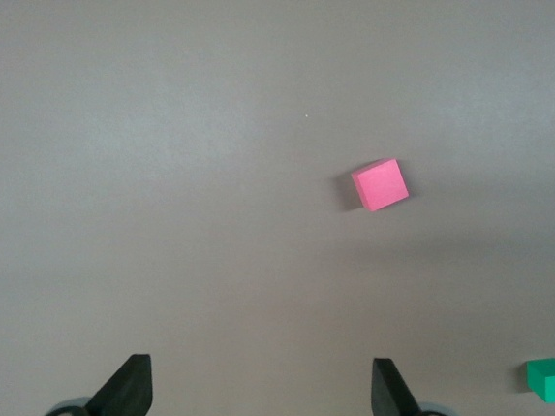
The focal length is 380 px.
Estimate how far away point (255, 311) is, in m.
0.653
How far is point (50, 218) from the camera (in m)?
0.627
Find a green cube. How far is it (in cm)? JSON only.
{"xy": [552, 380], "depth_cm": 61.3}
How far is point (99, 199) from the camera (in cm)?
61.8
